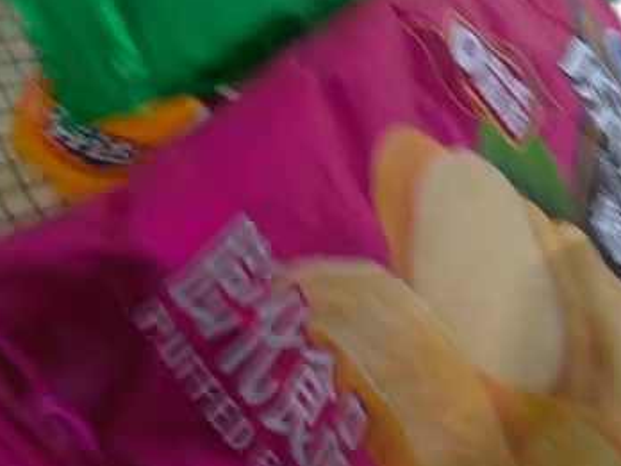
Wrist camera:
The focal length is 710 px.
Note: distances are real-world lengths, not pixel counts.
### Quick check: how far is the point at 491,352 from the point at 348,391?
23 mm

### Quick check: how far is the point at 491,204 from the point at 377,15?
33 mm

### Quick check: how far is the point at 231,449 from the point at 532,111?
78 mm

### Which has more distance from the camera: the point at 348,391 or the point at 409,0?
the point at 409,0

